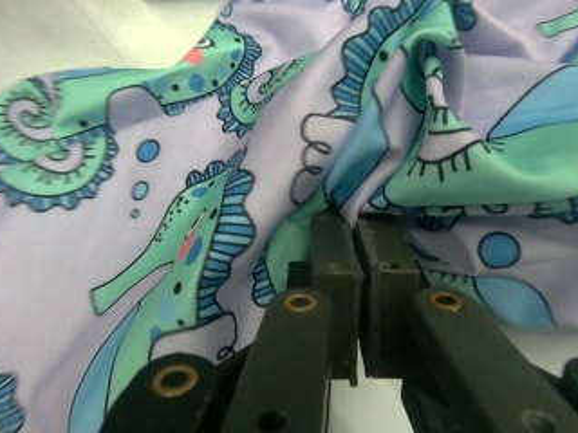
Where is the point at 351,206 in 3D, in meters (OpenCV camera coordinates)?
(0.017, -0.003, 0.104)

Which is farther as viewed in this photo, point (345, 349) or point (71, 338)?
point (71, 338)

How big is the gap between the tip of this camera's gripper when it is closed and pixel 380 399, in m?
0.057

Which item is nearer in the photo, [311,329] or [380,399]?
[311,329]

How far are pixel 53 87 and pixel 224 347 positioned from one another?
14.3cm

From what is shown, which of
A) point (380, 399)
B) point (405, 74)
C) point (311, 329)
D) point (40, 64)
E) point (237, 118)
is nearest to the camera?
point (311, 329)

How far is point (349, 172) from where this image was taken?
0.101m

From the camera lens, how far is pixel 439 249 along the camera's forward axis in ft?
0.332

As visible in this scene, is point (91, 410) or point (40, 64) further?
point (40, 64)

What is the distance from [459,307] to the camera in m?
0.069

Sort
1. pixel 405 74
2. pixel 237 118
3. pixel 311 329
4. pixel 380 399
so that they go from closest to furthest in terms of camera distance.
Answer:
pixel 311 329 → pixel 405 74 → pixel 380 399 → pixel 237 118

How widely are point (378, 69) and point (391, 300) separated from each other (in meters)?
0.059

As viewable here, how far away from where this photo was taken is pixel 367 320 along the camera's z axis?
0.080m

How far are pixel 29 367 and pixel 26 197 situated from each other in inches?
2.61

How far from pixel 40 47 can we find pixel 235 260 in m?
0.180

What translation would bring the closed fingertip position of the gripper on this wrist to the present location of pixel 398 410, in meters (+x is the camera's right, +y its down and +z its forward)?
(0.020, 0.056, 0.013)

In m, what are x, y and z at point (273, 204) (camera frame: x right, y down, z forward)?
(-0.004, -0.003, 0.100)

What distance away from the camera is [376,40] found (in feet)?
0.332

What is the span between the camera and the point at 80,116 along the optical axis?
0.563ft

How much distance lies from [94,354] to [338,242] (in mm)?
86

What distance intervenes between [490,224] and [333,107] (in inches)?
1.91

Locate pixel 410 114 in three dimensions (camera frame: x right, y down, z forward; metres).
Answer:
(0.030, -0.025, 0.095)

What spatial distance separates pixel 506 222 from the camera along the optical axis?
0.090 metres

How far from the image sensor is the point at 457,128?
85 mm

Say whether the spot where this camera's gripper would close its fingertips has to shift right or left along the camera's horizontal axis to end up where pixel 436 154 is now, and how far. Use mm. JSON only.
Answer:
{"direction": "right", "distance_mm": 18}

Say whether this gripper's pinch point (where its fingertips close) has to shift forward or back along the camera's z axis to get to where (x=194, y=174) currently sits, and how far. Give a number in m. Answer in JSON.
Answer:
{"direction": "forward", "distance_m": 0.048}

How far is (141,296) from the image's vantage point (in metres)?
0.139
